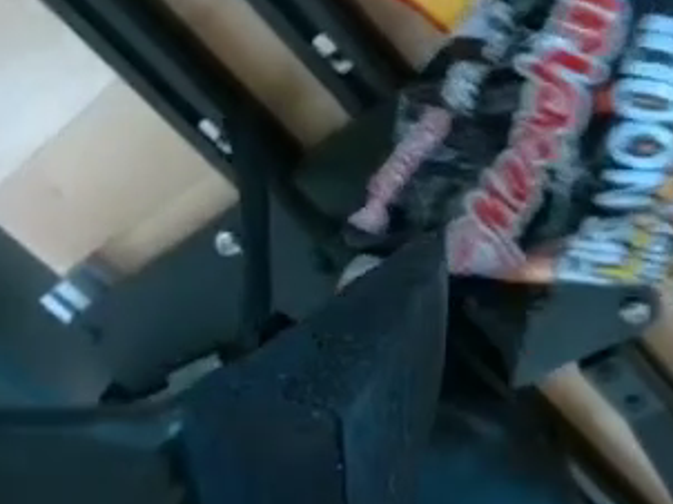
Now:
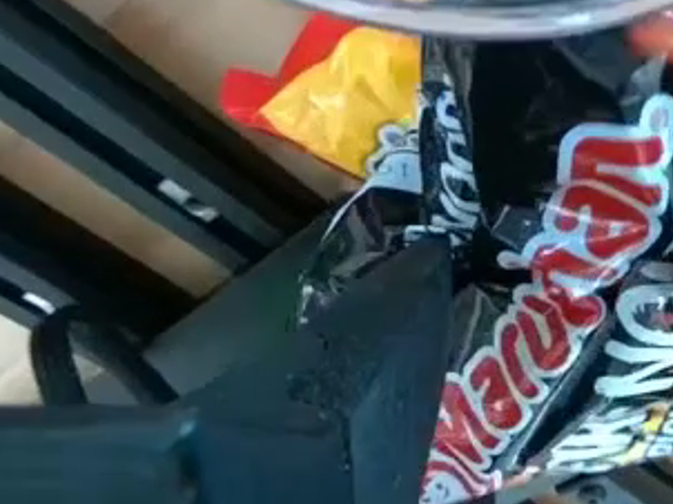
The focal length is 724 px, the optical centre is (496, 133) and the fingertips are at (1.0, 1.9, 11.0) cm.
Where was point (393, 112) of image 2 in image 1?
out of view
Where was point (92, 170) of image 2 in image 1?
[273, 21]
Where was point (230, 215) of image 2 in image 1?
[360, 68]
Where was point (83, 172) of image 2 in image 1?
[267, 23]
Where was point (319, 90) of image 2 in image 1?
out of view
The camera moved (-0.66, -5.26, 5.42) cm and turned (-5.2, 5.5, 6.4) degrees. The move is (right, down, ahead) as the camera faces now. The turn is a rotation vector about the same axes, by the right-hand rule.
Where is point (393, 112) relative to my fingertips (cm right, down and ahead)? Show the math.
Same point in image 1: out of view, so can't triangulate
Depth: about 14.1 cm
Right of the camera = (x - centre x) * depth / focal length = (393 - 496) * 14.1 / 724 = -2.0 cm
Down from the camera = (y - centre y) * depth / focal length = (112 - 133) * 14.1 / 724 = -0.4 cm
Offset = (right, down, depth) - fingertips = (-2.0, -0.4, 14.1) - (1.0, 1.9, 11.0) = (-3.0, -2.3, 3.1) cm
Would closing now pinch that exact spot? no
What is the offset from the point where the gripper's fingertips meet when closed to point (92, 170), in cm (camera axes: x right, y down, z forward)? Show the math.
Same point in image 1: (273, 21)
Lens distortion: small
Corrected for the turn = (273, 21) rotated by (5.2, -5.5, -6.4) degrees = (174, -22)
Parallax in y = -22 - 170 = -192 px
Pixels from centre = -22 - 133 = -155 px
Depth = (focal length * move down - pixels from centre * move ahead) / parallax = (724 * (-5.26) - (-155) * 5.42) / (-192) = (-3808.24 - (-840.1)) / (-192) = -2968.14 / (-192) = 15.5 cm
Right of the camera = (x - centre x) * depth / focal length = (92 - 496) * 15.5 / 724 = -8.6 cm
Down from the camera = (y - centre y) * depth / focal length = (170 - 133) * 15.5 / 724 = 0.8 cm
Offset = (right, down, depth) - fingertips = (-8.6, 0.8, 15.5) - (1.0, 1.9, 11.0) = (-9.6, -1.1, 4.5) cm
Would closing now pinch that exact spot? no
